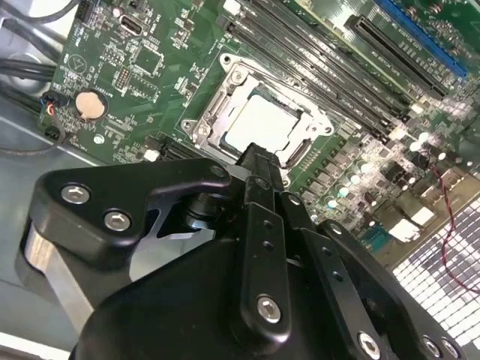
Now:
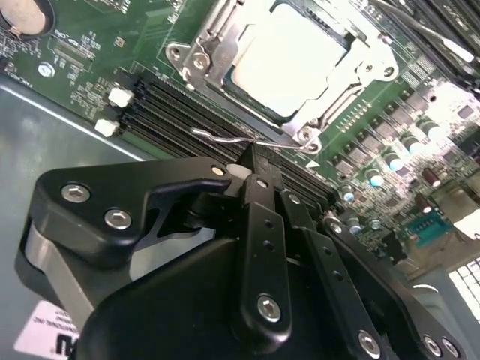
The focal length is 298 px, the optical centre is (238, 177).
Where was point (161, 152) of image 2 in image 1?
hidden
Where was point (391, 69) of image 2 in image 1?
[329, 128]
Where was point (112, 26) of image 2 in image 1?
[146, 110]
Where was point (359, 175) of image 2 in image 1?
[320, 200]
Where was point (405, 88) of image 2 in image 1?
[341, 139]
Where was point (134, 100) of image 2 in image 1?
[160, 157]
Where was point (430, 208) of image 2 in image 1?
[373, 222]
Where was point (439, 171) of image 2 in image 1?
[376, 194]
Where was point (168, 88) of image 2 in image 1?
[182, 147]
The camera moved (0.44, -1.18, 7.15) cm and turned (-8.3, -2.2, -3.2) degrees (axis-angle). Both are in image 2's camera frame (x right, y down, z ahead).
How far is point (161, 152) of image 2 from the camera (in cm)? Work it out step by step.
Match in image 1: hidden, so can't triangulate
Depth ≈ 18.5 cm
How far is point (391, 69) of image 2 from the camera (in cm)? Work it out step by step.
Match in image 1: (329, 128)
Lens distortion: small
Corrected for the turn = (329, 128) rotated by (8.3, 2.2, 3.2) degrees = (349, 87)
Shift in x = 349 - 391 = -42 px
Pixels from centre = 349 - 238 = 111 px
Depth = (focal length · move right - pixels from centre · move ahead) / shift = (298 · 0.44 - 111 · 7.15) / (-42) = (131.12 - 793.65) / (-42) = -662.53 / (-42) = 15.8 cm
